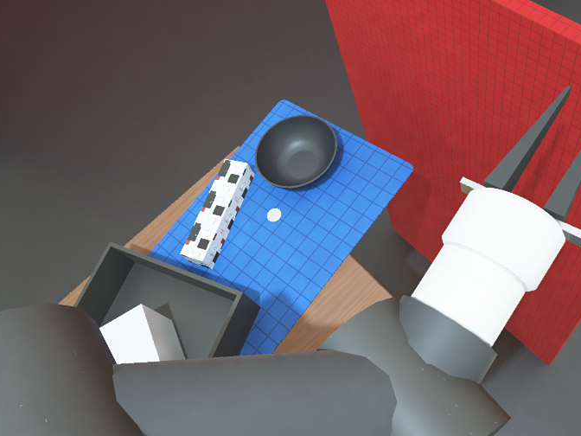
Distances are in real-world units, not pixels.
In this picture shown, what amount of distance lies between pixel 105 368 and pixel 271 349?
48.8 centimetres

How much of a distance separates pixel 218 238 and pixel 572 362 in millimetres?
1060

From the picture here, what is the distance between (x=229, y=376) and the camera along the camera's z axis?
0.329 m

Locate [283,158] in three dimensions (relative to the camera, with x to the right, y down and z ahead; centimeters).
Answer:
(-1.3, -10.2, 91.0)

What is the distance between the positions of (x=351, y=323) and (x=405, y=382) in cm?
5.7

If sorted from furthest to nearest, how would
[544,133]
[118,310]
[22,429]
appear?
[118,310]
[544,133]
[22,429]

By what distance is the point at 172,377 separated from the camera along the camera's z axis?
1.037 feet

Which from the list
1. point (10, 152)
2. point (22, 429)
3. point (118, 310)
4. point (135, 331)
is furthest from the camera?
point (10, 152)

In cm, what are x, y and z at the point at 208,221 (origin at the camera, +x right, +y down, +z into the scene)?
(-13.3, 0.6, 85.8)

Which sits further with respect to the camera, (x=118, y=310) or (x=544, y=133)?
(x=118, y=310)

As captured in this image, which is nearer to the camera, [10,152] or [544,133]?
[544,133]

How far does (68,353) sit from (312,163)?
64.2 cm

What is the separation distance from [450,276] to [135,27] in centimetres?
249.0

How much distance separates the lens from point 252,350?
30.82 inches

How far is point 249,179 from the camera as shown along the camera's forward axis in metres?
0.906

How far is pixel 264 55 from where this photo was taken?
2193mm

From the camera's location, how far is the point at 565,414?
1.338m

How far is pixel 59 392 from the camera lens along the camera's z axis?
0.894 feet

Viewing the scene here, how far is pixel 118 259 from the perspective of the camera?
872 mm

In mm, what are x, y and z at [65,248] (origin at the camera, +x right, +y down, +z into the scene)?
(-882, 120, 2057)

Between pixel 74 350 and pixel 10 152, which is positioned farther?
pixel 10 152

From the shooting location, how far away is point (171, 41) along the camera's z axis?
240.6 cm

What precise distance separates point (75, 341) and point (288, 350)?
496 mm
